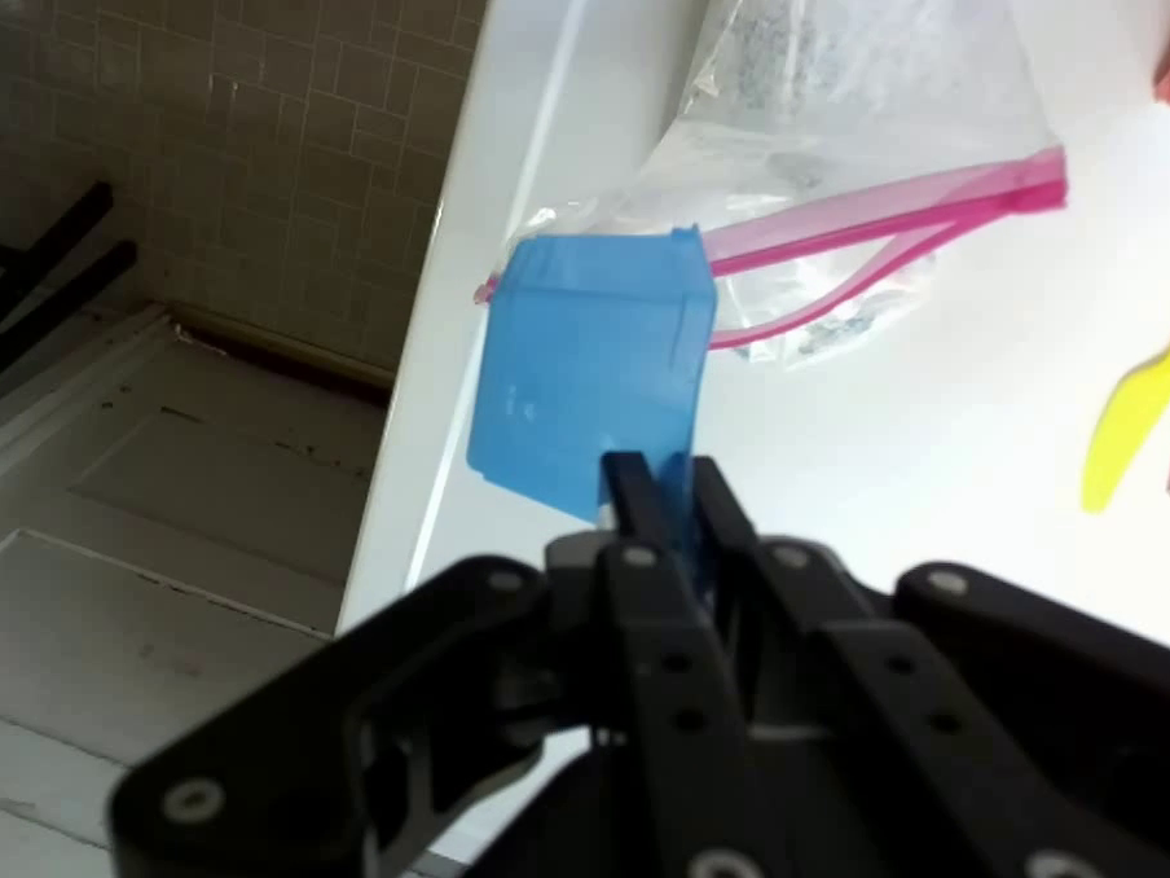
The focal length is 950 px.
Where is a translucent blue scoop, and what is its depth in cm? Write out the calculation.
Position in the image: (593, 355)
Edges: (569, 514), (613, 236)
Size in pixels = √((613 - 569)² + (514 - 236)²) = 281 px
True size ≈ 5.2 cm
Depth = focal length × true size / size in pixels = 950 × 5.2 / 281 = 17.6 cm
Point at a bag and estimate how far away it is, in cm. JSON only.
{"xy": [850, 77], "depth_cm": 37.1}
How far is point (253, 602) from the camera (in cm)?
114.8
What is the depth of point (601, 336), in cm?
17.1
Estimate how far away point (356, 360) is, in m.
1.575
